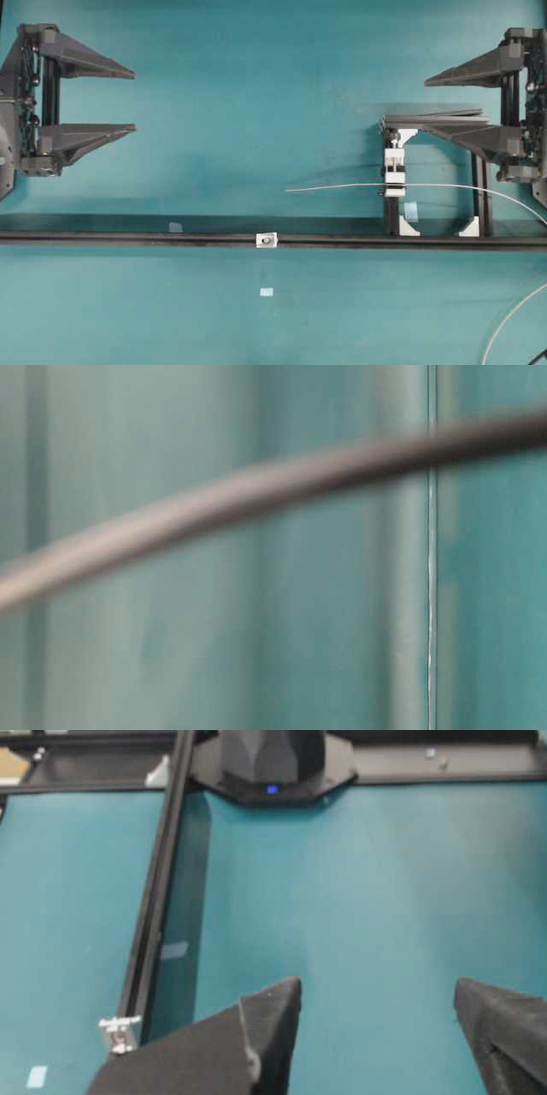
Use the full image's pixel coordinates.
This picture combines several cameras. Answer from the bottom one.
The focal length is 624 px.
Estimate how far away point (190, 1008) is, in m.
0.49
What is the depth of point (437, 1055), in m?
0.45
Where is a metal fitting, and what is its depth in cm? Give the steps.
Location: (120, 1032)
Endpoints: (103, 1035), (138, 1034)
Apparent span = sqrt((138 - 103)^2 + (1035 - 1034)^2) = 35 px
Real span ≈ 2.1 cm
Distance = focal length * real span / apparent span = 624 * 2.1 / 35 = 37.4 cm
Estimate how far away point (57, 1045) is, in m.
0.46
